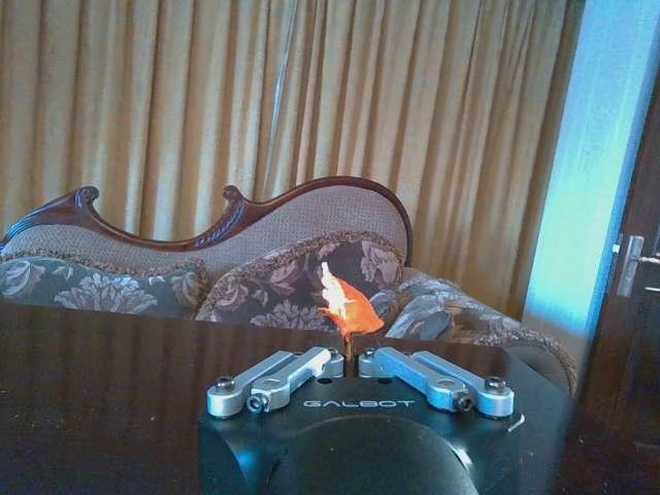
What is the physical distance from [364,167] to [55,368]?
2.062 m

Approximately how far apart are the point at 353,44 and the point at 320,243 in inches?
51.20

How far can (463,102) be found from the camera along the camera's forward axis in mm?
2303

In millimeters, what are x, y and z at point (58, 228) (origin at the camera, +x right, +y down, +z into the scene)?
(-1038, -84, 1554)

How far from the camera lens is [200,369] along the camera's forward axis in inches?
16.10

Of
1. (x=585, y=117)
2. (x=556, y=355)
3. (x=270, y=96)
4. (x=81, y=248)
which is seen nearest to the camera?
(x=556, y=355)

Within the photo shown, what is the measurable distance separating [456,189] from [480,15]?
969mm

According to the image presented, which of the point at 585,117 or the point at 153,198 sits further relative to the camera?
the point at 153,198

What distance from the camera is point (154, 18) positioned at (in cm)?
198.4

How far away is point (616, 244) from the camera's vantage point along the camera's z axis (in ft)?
5.093

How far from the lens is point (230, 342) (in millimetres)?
481

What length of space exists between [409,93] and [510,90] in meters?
0.610

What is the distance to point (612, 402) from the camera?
160.9cm

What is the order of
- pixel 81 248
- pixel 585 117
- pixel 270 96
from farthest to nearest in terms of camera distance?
1. pixel 270 96
2. pixel 585 117
3. pixel 81 248

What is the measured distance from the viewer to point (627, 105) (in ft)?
5.205

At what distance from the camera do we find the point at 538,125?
7.703 feet

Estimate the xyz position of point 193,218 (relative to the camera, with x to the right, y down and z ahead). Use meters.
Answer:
(-0.718, -0.174, 2.191)

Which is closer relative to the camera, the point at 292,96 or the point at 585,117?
the point at 585,117

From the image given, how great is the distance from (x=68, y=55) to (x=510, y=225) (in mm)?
2564

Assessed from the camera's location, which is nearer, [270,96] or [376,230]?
[376,230]

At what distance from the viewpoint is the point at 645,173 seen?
4.892ft

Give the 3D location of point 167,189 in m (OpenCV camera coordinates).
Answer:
(-0.831, -0.321, 2.118)

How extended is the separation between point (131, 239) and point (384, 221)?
1.048m
